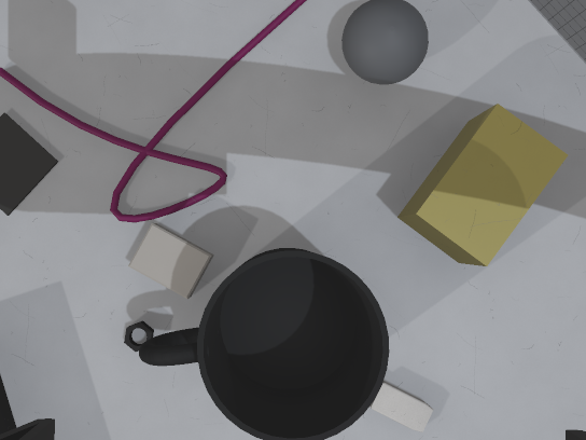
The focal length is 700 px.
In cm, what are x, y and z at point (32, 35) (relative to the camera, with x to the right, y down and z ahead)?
(-16.7, -11.9, 44.2)

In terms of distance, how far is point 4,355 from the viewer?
43.6 centimetres

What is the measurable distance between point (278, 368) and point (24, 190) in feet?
0.640

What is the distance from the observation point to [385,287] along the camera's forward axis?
1.457 ft

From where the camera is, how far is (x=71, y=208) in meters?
0.440

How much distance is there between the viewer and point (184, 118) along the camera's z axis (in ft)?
1.455

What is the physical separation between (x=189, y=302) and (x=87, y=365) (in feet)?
0.244

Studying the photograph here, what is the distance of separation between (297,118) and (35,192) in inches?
6.85

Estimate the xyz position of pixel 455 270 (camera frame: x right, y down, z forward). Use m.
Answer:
(0.102, 0.032, 0.446)

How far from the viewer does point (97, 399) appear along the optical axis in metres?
0.437

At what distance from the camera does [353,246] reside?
44.4 cm

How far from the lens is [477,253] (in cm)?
38.7

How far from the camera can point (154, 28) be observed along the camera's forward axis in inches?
17.49
